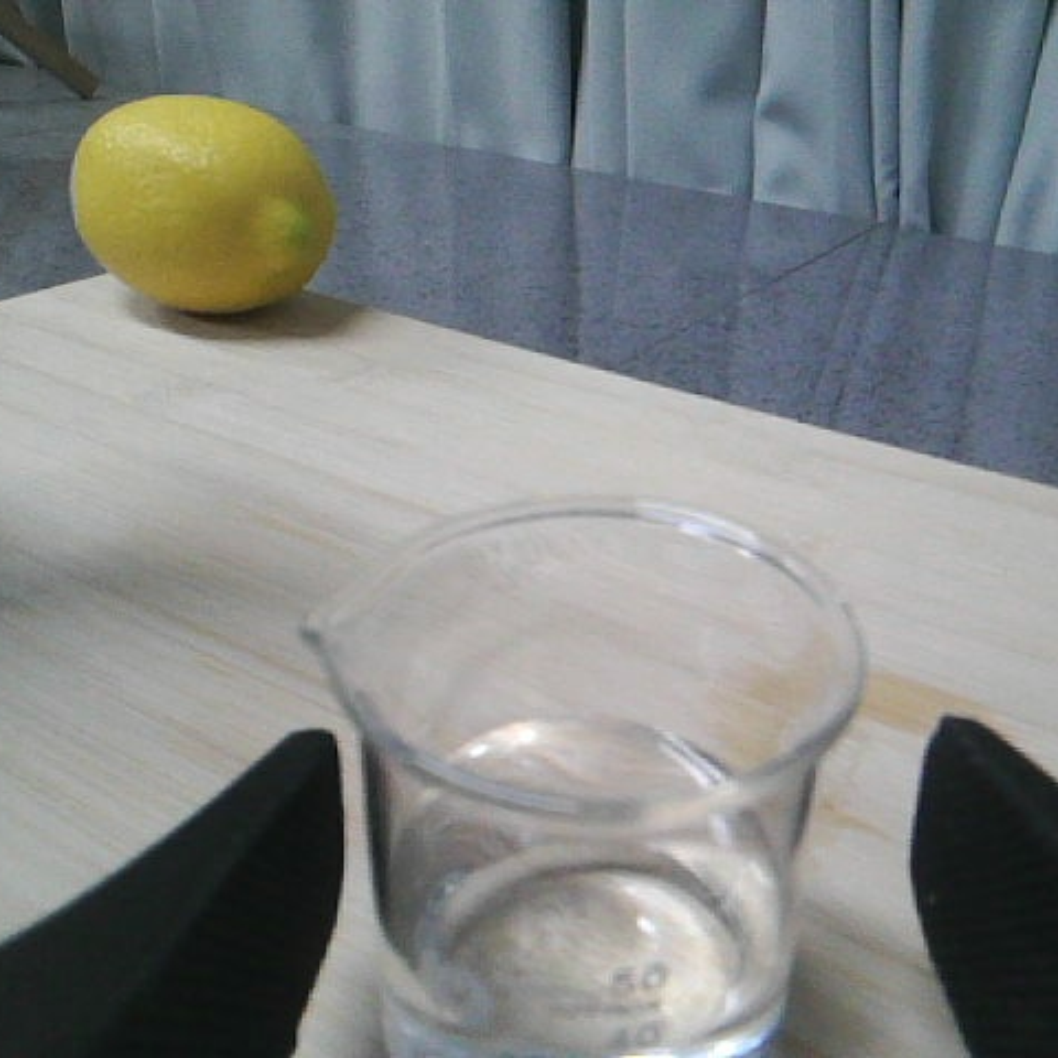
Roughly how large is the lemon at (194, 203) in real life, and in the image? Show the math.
Physical size ~ 7.5 cm
Edges: (73, 203), (333, 203)
Apparent size = 333 - 73 = 260 px
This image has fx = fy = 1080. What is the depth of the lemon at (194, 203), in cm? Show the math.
Distance from the camera = focal length * physical size / apparent size = 1080 * 7.5 / 260 = 31.2 cm
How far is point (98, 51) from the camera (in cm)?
85.6
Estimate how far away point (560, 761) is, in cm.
16.3
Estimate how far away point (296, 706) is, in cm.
17.5
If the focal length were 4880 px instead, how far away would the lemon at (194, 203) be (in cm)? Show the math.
Distance from the camera = focal length * physical size / apparent size = 4880 * 7.5 / 260 = 140.8 cm
